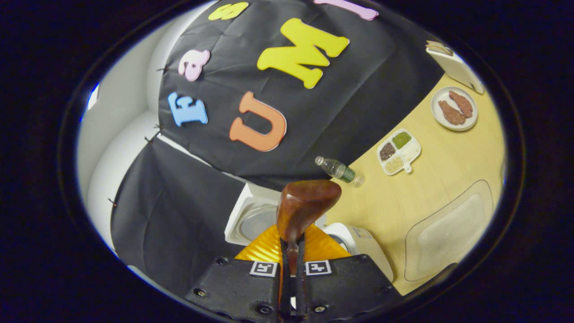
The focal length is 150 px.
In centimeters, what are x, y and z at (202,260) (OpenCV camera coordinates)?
(-61.4, 77.2, 66.4)

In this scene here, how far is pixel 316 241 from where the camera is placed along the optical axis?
0.099m

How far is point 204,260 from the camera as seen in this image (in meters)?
0.670

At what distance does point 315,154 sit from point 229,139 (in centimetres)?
49.8

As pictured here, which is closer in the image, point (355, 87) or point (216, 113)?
point (355, 87)

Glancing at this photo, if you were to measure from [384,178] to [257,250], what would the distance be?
1.561 ft

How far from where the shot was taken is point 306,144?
2.342 ft

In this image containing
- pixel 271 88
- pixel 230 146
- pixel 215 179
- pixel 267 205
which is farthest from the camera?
pixel 215 179

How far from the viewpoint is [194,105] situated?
26.48 inches

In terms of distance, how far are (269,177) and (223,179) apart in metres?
0.332

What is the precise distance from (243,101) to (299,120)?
0.311 m

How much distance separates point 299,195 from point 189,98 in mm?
985

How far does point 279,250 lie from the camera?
8.8 cm

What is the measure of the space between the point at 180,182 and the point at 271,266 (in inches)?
48.52

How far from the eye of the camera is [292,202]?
0.249 ft

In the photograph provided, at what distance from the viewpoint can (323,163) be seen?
47.0 centimetres

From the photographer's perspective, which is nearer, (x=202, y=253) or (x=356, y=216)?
(x=356, y=216)

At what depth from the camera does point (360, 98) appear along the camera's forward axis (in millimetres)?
501

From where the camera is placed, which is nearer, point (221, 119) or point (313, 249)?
point (313, 249)

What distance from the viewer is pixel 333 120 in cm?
60.6

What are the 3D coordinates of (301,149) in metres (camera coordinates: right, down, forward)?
(0.065, -0.093, 0.733)

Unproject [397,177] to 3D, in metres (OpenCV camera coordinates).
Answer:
(0.343, 0.044, 0.355)

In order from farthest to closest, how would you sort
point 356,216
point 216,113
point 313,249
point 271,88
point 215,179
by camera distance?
point 215,179 → point 216,113 → point 271,88 → point 356,216 → point 313,249
